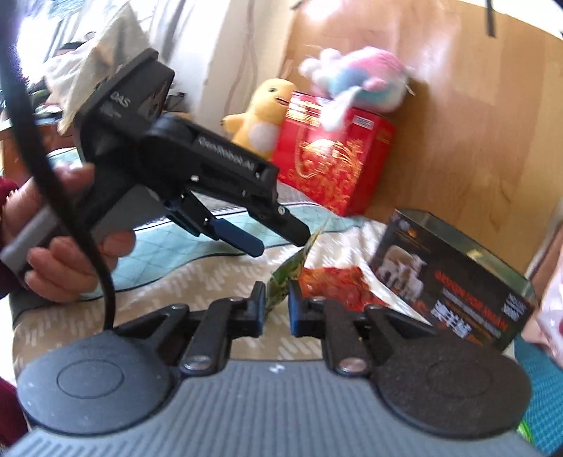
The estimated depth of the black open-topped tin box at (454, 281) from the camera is 21.0 cm.
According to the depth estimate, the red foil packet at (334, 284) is 23.9 cm from the camera.
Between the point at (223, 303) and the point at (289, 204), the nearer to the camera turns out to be the point at (223, 303).
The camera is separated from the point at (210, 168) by 13.4 cm.
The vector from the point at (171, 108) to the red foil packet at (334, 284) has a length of 73.3 cm.
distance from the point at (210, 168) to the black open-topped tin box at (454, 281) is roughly 23.9 cm
